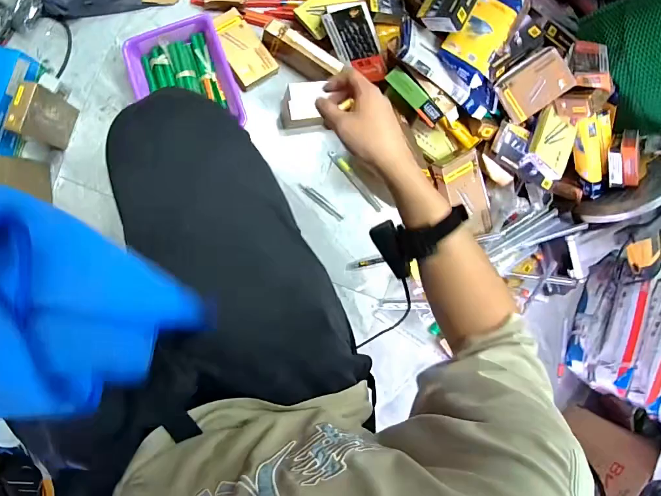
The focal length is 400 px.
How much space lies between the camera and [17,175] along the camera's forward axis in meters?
0.571

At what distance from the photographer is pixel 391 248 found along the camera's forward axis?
1.534 feet

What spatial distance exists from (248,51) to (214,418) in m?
0.719

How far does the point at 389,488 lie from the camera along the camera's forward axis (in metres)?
0.234

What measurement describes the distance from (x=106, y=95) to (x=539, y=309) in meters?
1.275

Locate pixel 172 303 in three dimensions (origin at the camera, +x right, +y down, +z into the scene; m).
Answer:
(-0.100, 0.036, 0.241)

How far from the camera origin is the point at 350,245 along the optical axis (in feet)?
2.960

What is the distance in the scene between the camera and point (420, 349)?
95.0 centimetres

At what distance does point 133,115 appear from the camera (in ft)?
1.114

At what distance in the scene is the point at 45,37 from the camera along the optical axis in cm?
67.6

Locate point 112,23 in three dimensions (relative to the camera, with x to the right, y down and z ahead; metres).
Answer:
(-0.474, -0.525, 0.721)

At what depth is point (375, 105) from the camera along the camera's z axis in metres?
0.414

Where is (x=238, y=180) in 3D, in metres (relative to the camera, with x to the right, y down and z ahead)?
(-0.079, -0.060, 0.343)

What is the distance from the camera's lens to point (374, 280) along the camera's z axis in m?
0.922

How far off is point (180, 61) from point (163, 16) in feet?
0.485

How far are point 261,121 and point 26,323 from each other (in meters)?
0.777

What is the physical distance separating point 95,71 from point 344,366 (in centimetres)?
81.1
